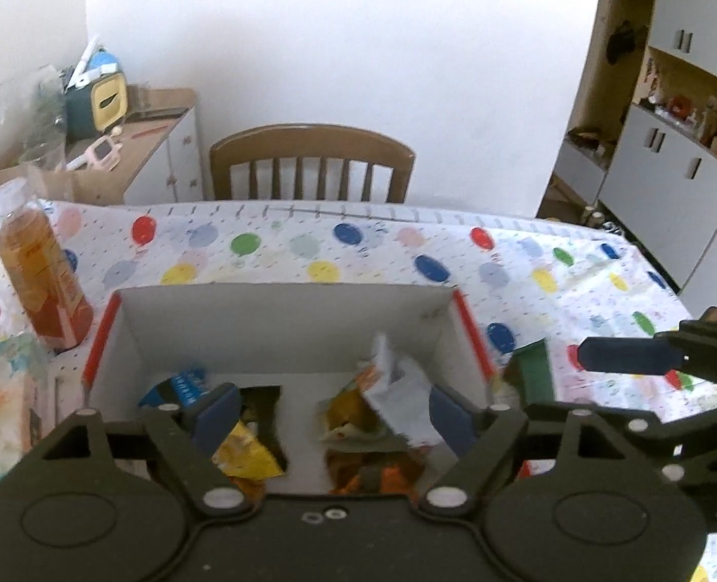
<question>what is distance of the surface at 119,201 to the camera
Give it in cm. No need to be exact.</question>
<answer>52</answer>
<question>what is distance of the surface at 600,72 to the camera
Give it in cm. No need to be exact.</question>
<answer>214</answer>
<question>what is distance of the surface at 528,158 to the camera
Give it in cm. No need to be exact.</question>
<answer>122</answer>
